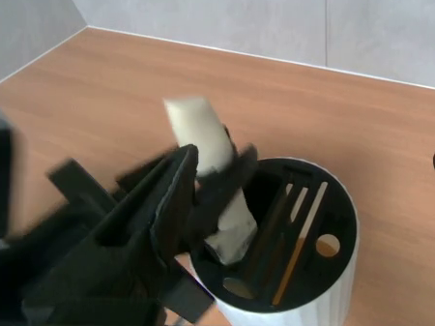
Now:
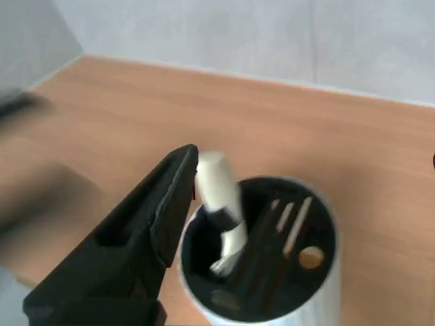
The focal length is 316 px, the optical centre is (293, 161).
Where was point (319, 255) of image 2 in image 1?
[336, 244]
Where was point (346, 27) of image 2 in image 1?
[362, 5]
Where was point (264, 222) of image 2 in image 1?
[278, 208]
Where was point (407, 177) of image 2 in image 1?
[420, 164]
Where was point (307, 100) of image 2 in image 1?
[318, 81]
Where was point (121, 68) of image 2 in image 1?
[125, 44]
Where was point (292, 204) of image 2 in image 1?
[306, 189]
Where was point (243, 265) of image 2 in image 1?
[255, 253]
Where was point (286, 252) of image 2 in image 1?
[302, 239]
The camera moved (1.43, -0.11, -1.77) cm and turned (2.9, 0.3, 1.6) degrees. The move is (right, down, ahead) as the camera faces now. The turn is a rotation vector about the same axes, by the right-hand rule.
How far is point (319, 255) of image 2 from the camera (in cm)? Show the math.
In image 1: (336, 244)
Lens distortion: small
Without the rotation = (336, 244) rotated by (-2.9, -0.3, -1.6) degrees = (337, 260)
Shift in x = 337 − 319 = 18 px
Pixels from centre = 337 − 293 = 44 px
Depth = (focal length × move right − pixels from centre × move ahead) ÷ shift = (316 × 1.43 − 44 × (-1.77)) ÷ 18 = (451.88 − (-77.88)) ÷ 18 = 529.76 ÷ 18 = 29.4 cm
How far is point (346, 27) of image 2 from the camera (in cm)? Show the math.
In image 1: (362, 5)
Lens distortion: small
Without the rotation = (362, 5) rotated by (-2.9, -0.3, -1.6) degrees = (355, 23)
Shift in x = 355 − 346 = 9 px, too small to triangulate
Estimated depth ≈ 62.1 cm
